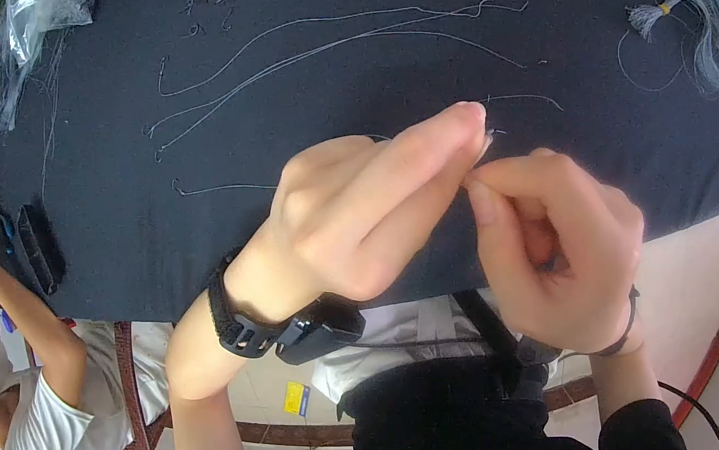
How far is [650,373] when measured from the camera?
0.20 metres

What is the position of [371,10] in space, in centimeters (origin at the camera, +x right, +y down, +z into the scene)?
(0.4, -14.5, 19.7)

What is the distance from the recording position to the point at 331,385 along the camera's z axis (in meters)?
0.45

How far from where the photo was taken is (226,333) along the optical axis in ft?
0.58

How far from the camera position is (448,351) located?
15.46 inches

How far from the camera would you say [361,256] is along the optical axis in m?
0.10

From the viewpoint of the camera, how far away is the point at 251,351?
0.610 feet

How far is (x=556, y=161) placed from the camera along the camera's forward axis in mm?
89

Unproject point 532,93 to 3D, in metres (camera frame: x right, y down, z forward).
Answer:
(0.116, -0.089, 0.197)

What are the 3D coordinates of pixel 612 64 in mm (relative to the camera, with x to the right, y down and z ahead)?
(189, -120, 181)

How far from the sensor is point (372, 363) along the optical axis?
0.42 metres

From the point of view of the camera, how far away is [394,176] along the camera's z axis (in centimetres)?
9.5
